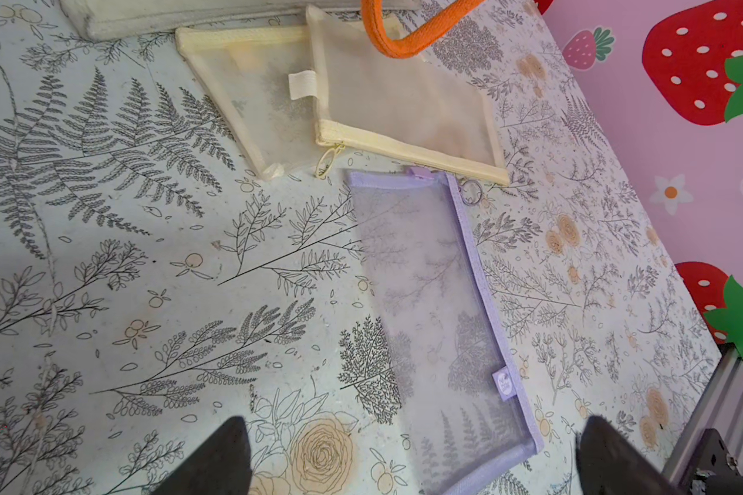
How far should the end effector advance along its axis to be level with the floral-printed table cover located at (115, 295)? Tell me briefly.

97 mm.

What left-right shift would put the TCP in line with the floral-printed table cover located at (115, 295)? Tell me briefly.

Looks like 155 mm to the left.

